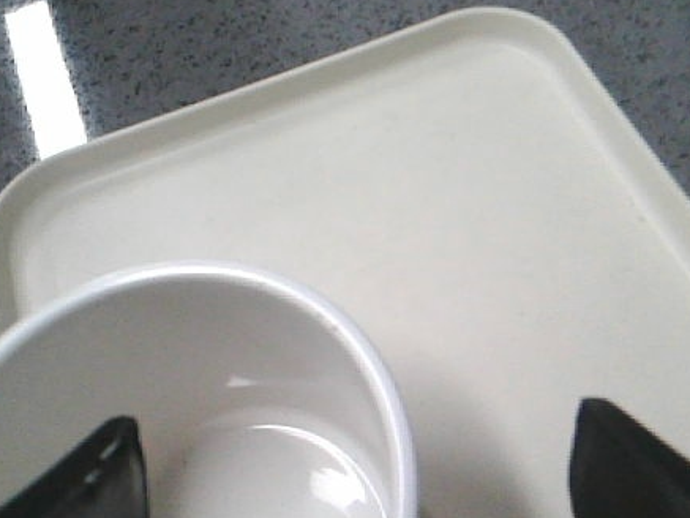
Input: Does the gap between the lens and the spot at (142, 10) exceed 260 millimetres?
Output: yes
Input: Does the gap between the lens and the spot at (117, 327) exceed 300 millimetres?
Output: no
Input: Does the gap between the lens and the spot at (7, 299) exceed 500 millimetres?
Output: no
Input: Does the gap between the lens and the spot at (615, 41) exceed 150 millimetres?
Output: yes
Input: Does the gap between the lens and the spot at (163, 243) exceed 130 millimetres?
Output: yes
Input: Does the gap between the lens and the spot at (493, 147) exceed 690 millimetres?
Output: no
